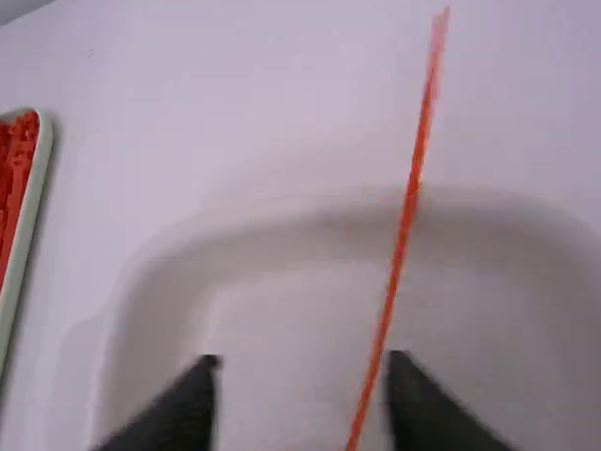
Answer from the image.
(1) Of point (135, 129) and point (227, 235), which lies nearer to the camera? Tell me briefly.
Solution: Point (227, 235) is nearer the lens.
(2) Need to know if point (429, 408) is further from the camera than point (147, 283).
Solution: No
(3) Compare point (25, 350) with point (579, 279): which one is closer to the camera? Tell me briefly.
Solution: Point (579, 279) is the nearer one.
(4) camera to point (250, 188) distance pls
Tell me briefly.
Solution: 21 cm or so.
